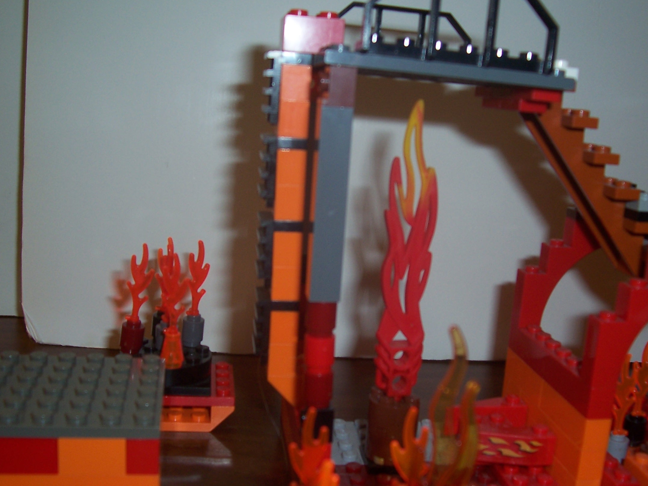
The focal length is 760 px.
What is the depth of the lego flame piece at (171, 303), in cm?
25.8
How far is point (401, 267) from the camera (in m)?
0.221
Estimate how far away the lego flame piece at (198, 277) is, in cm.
26.9
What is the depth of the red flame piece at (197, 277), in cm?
26.9
